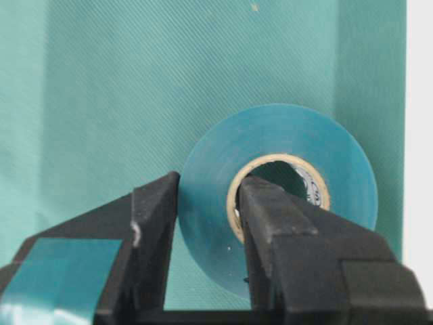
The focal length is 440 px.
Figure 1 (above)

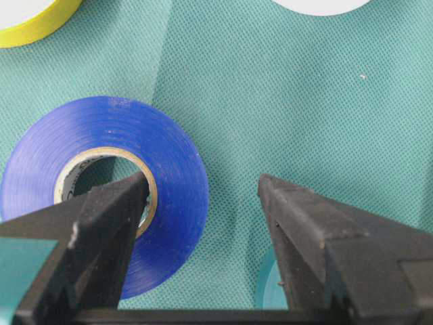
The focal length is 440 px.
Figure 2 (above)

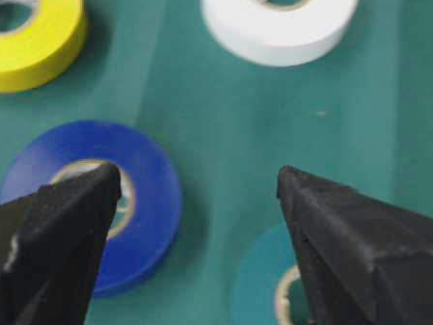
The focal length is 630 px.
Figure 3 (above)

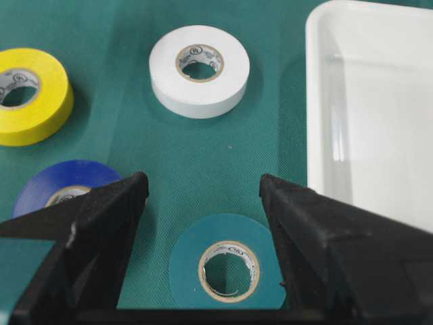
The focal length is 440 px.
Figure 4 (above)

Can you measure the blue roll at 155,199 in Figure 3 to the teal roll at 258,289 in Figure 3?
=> Best guess: 6 centimeters.
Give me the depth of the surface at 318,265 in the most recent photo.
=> Roughly 10 centimeters.
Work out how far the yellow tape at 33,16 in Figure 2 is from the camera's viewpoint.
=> Depth: 16 centimeters.
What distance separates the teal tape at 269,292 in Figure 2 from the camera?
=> The teal tape at 269,292 in Figure 2 sits about 16 centimeters away.
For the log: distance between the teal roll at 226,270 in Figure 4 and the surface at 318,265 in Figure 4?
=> About 19 centimeters.
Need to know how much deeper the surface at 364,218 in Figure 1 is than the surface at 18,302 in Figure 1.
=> Roughly 6 centimeters.
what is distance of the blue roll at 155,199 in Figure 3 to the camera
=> I'd estimate 26 centimeters.
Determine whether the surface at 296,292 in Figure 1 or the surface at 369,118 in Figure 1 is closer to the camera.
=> The surface at 296,292 in Figure 1 is closer.
